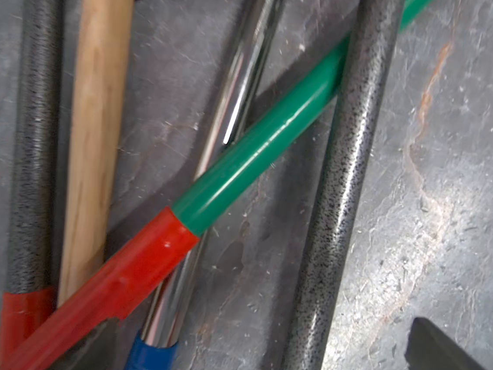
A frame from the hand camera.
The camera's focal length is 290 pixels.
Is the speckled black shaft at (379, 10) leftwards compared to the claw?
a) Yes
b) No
b
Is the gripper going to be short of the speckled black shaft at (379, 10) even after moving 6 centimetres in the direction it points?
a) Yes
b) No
a
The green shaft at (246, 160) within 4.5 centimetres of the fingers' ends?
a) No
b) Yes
a
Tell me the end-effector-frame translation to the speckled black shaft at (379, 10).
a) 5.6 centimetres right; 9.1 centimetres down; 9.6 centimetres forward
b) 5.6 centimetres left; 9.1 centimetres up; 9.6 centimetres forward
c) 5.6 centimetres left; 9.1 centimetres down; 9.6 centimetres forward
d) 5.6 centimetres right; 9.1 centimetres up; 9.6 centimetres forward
d
